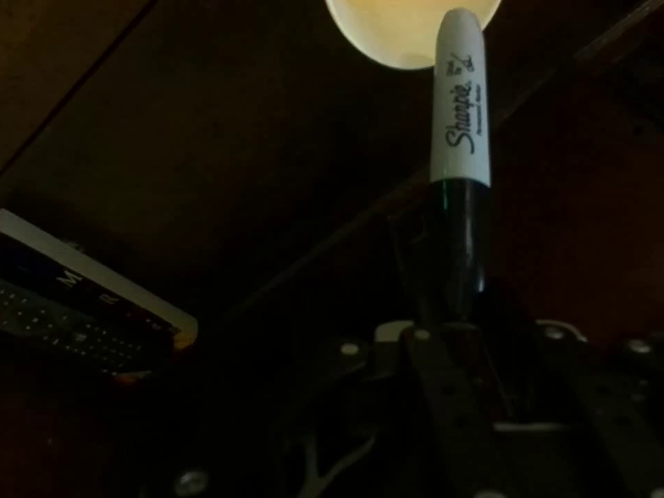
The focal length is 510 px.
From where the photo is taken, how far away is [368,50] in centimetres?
25.2

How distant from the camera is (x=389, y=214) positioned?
0.453 meters

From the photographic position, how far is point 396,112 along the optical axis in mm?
396

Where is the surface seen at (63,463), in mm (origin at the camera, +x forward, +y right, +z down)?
(493, -249, 200)

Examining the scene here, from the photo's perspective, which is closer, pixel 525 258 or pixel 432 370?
pixel 432 370

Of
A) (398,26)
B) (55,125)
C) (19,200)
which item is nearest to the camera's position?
(398,26)

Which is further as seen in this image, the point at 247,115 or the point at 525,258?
the point at 247,115

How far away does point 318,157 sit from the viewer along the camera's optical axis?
0.418m

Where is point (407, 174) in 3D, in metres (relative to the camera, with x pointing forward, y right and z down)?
(0.434, 0.065, -0.064)

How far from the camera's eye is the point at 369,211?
454mm

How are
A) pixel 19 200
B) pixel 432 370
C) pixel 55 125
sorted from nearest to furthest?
pixel 432 370 → pixel 55 125 → pixel 19 200

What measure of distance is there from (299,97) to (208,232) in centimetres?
15.2

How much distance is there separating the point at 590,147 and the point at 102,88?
13.21 inches

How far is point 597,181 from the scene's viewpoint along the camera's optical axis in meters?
0.304

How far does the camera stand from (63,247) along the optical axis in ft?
1.465

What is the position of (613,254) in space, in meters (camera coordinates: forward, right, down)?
(0.271, 0.157, 0.003)

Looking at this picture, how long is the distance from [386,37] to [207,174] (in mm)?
209

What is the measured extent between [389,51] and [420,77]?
0.416 feet

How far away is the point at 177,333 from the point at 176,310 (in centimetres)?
2.3

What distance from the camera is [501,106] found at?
398mm

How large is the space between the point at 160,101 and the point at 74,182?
10.4 cm

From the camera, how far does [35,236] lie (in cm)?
43.1

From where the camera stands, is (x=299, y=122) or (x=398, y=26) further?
(x=299, y=122)
